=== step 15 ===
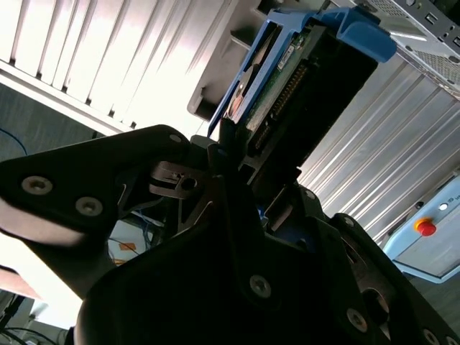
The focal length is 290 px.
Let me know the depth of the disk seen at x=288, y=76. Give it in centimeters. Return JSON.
{"estimate_cm": 11.9}
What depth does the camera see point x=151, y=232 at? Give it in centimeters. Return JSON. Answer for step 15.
{"estimate_cm": 150.8}
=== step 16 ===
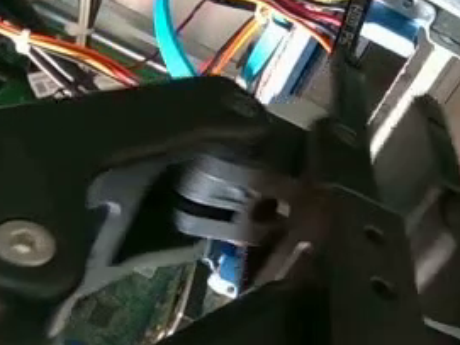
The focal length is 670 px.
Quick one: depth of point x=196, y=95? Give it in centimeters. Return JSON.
{"estimate_cm": 11.2}
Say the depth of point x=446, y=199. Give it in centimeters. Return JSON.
{"estimate_cm": 12.0}
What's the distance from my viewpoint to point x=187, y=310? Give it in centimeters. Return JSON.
{"estimate_cm": 37.3}
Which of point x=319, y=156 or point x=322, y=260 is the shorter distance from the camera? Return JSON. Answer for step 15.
{"estimate": "point x=322, y=260"}
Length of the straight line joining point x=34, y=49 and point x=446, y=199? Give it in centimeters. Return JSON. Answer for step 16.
{"estimate_cm": 21.9}
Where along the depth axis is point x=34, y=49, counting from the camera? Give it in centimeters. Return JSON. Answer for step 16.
{"estimate_cm": 29.4}
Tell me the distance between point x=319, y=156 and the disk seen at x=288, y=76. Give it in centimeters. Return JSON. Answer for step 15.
{"estimate_cm": 42.6}
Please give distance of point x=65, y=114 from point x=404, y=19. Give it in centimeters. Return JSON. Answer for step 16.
{"estimate_cm": 12.1}
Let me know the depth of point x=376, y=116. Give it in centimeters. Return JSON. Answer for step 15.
{"estimate_cm": 48.2}
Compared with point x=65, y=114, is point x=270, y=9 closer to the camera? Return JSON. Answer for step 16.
{"estimate": false}
